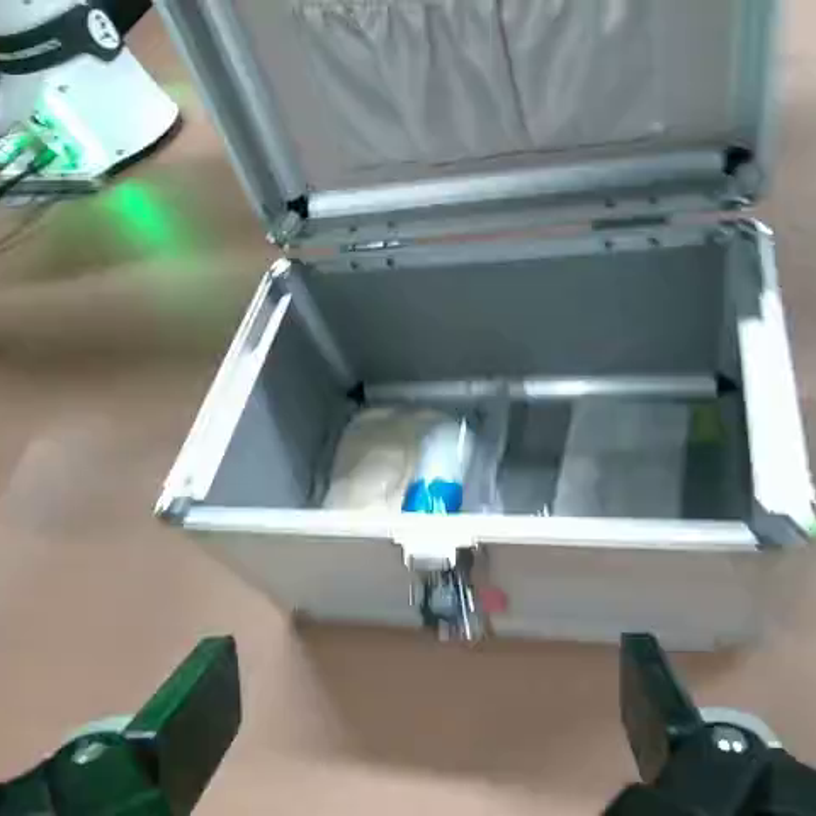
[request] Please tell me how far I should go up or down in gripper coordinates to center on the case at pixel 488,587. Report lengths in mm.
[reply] down: 31 mm
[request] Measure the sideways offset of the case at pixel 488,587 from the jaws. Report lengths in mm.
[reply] right: 15 mm
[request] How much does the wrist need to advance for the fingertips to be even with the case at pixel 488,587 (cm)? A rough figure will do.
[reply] around 11 cm
